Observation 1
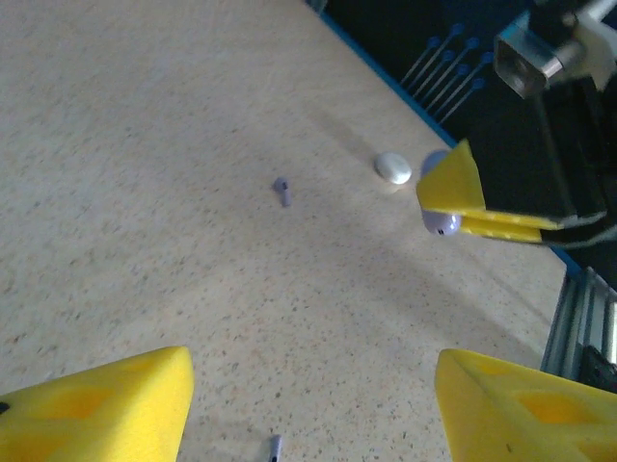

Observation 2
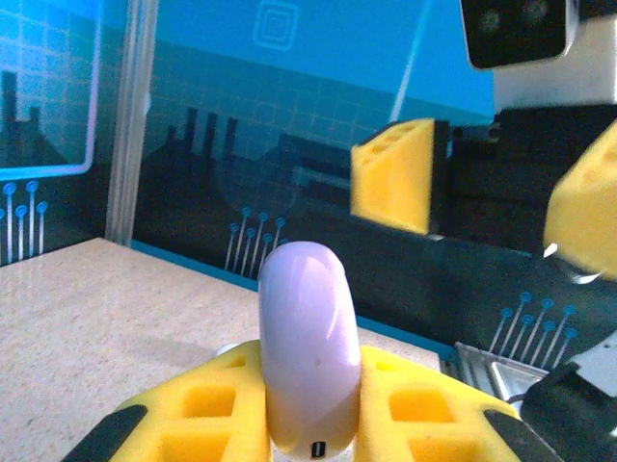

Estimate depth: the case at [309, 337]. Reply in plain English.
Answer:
It's about 7.0 cm away.
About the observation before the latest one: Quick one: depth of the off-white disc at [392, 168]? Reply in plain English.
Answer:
48.9 cm.
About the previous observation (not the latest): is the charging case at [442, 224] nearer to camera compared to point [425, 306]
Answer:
yes
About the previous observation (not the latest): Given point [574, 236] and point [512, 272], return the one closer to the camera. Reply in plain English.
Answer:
The nearer one is point [574, 236].
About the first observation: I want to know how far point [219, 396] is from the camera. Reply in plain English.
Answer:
24.6 cm, roughly.
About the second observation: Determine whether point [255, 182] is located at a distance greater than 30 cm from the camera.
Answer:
yes
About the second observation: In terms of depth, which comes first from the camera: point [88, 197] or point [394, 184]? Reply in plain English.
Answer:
I'd say point [394, 184].
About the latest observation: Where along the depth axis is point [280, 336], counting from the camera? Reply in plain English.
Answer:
Estimated at 7.0 cm.
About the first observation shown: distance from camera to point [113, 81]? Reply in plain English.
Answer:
Looks like 36.2 cm.
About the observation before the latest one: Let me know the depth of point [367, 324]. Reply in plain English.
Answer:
Looks like 34.0 cm.
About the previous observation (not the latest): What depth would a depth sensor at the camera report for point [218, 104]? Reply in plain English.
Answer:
It's about 41.9 cm away.
